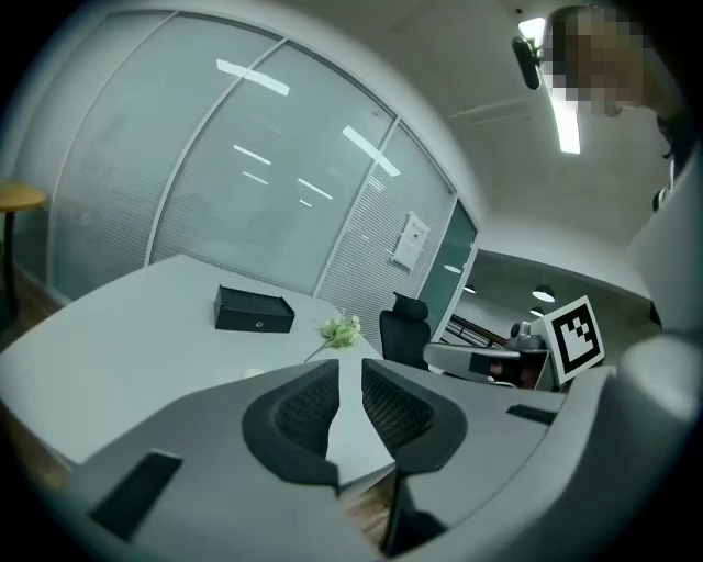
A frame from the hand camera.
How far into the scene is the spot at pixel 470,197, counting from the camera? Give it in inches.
83.1
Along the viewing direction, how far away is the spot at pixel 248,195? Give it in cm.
84.0
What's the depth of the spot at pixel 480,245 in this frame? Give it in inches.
101.5
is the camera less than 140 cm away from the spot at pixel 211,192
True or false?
True.
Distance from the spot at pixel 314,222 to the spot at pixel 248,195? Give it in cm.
45.2
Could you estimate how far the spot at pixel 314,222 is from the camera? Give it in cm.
109.1
